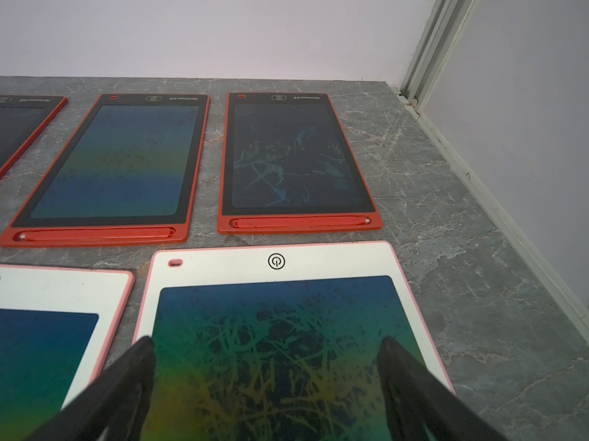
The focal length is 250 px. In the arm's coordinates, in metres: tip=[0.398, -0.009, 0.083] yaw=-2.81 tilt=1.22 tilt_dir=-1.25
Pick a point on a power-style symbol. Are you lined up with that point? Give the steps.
Power-style symbol: at (275, 261)
Going straight down, the gripper lands at: (263, 391)
Offset right in the image ≈ 0.008 m
Offset up in the image ≈ 0.079 m
Image right, in the arm's axes = (cos(yaw), sin(yaw)) = (cos(-2.81), sin(-2.81)) = (-0.946, -0.326)
Image up, in the arm's axes = (-sin(yaw), cos(yaw)) = (0.326, -0.946)
Move = offset right × image right + offset up × image up = 0.008 × (-0.946, -0.326) + 0.079 × (0.326, -0.946) = (0.018, -0.077) m
New position = tip + move = (0.398, -0.009) + (0.018, -0.077) = (0.416, -0.086) m
Distance to move = √(0.018² + (-0.077)²) = 0.079 m
Lined up (within 0.02 m)? 0.079 ≥ 0.02, so no
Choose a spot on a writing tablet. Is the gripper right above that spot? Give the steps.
Writing tablet: at (114, 192)
Going straight down, the gripper lands at: (263, 391)
Offset right in the image ≈ -0.140 m
Offset up in the image ≈ 0.143 m
Image right, in the arm's axes = (cos(yaw), sin(yaw)) = (cos(-2.81), sin(-2.81)) = (-0.946, -0.326)
Image up, in the arm's axes = (-sin(yaw), cos(yaw)) = (0.326, -0.946)
Move = offset right × image right + offset up × image up = -0.140 × (-0.946, -0.326) + 0.143 × (0.326, -0.946) = (0.179, -0.090) m
New position = tip + move = (0.398, -0.009) + (0.179, -0.090) = (0.577, -0.099) m
Distance to move = √(0.179² + (-0.090)²) = 0.200 m
Lined up (within 0.02 m)? 0.200 ≥ 0.02, so no
